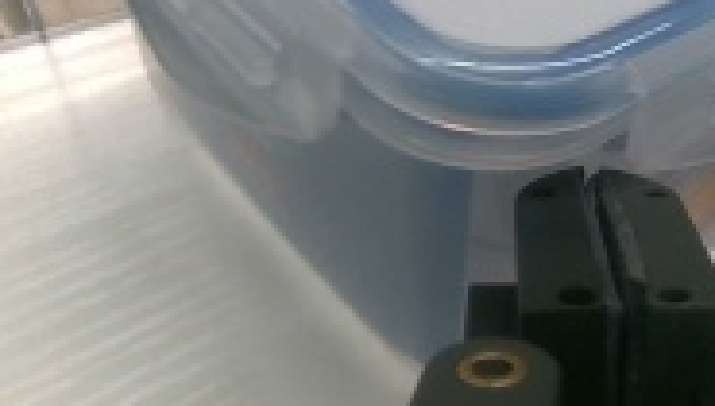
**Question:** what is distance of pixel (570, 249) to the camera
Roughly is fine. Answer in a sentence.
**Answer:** The estimated depth of pixel (570, 249) from the camera is 4 inches.

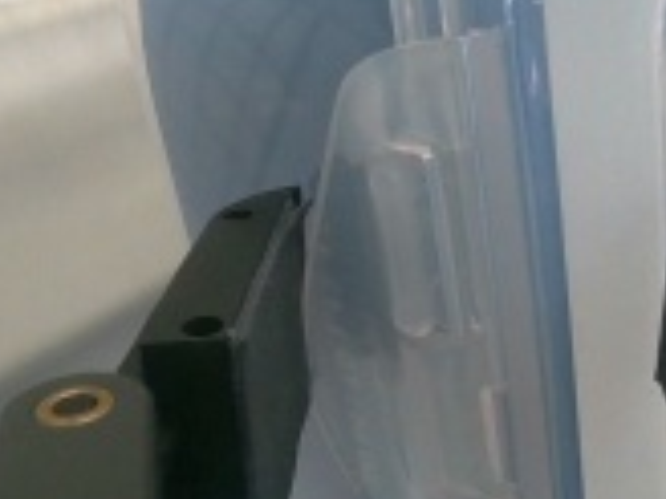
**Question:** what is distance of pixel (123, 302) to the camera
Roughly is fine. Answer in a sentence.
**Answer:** The estimated depth of pixel (123, 302) from the camera is 12 inches.

